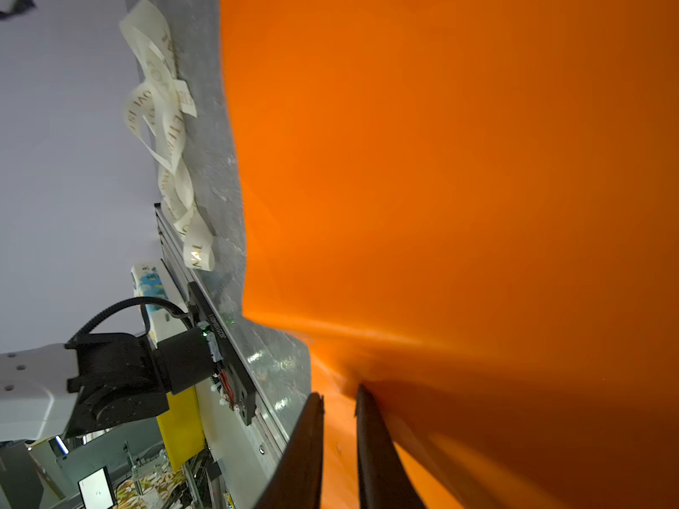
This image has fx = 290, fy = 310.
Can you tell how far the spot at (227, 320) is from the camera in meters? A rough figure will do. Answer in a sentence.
It's 0.33 m away.
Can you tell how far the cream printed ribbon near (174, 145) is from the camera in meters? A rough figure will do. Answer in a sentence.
It's 0.28 m away.
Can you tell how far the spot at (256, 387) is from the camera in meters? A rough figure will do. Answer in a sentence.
It's 0.31 m away.
